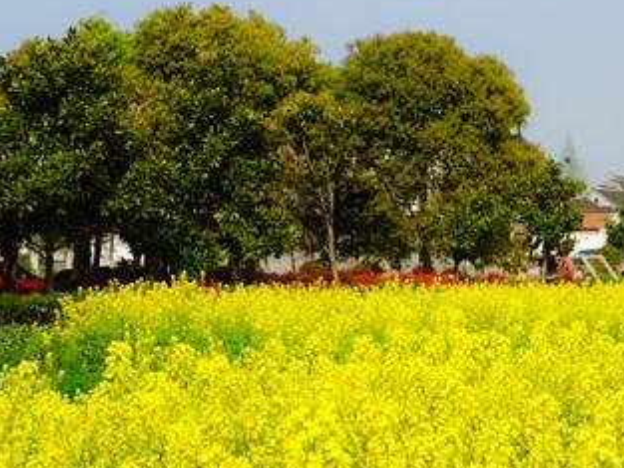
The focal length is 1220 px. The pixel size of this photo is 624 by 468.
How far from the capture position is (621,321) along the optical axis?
17.6 metres

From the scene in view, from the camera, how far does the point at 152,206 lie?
2974 cm

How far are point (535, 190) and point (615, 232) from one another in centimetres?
2521

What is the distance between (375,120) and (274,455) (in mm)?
34953

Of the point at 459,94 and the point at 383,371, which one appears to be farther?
the point at 459,94

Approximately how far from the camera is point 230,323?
17937 mm

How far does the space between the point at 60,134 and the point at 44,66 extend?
1.61m

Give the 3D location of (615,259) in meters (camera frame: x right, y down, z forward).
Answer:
(16.61, 1.48, 66.12)

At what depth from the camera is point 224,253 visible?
3286 centimetres

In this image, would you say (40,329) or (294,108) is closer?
(40,329)

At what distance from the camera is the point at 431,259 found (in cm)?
4489

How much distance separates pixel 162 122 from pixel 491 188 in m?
13.6

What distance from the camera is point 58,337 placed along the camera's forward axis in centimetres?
1833

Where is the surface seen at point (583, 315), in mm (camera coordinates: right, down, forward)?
(4155, 1269, 18580)

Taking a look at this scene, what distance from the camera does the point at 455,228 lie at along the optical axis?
4046 centimetres

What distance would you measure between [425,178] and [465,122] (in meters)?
2.54

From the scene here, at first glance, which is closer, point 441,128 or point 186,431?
point 186,431

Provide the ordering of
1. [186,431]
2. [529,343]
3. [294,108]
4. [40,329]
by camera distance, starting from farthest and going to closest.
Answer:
[294,108] > [40,329] > [529,343] > [186,431]

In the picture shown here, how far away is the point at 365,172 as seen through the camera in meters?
39.9

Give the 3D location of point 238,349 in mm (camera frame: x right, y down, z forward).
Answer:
(-949, 1519, 16616)

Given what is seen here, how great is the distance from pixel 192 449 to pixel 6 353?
34.9 ft

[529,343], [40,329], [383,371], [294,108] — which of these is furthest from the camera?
[294,108]

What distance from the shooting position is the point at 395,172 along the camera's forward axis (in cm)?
4279
